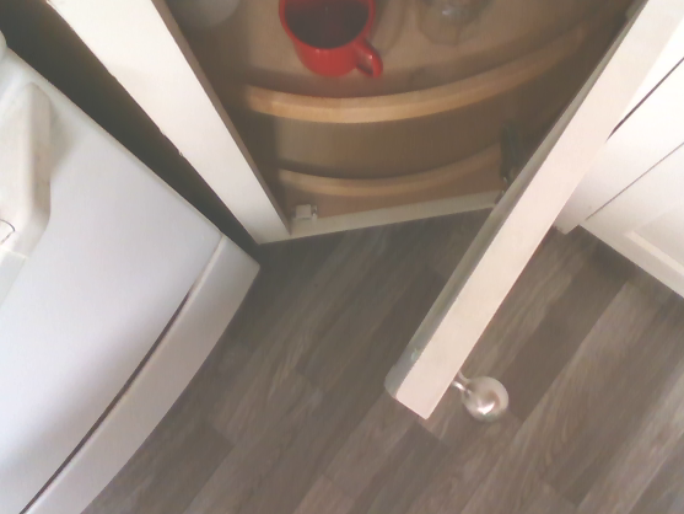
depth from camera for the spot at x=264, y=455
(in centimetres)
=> 115.5
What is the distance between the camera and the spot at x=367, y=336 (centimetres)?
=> 117.1
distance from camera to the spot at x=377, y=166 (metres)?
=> 1.064
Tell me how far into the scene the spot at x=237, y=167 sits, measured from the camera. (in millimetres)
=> 744
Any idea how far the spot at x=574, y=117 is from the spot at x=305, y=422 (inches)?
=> 34.1
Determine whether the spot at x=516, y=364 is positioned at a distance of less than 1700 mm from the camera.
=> yes
